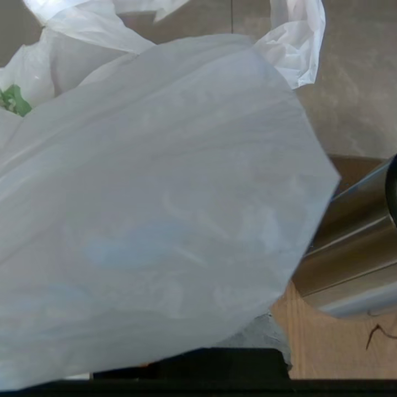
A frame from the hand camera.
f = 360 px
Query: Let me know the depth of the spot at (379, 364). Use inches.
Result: The estimated depth of the spot at (379, 364) from the camera is 29.7 inches.
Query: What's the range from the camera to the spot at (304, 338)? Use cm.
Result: Along the camera's viewing axis, the spot at (304, 338) is 73.5 centimetres out.
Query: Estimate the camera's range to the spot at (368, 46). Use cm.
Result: The spot at (368, 46) appears at a camera distance of 104.5 centimetres.
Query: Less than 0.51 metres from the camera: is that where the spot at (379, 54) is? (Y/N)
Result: N
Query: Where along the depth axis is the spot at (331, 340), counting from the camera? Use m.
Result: In this image, the depth of the spot at (331, 340) is roughly 0.744 metres.
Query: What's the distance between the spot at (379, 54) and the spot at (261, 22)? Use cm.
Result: The distance of the spot at (379, 54) from the spot at (261, 22) is about 31.8 centimetres.
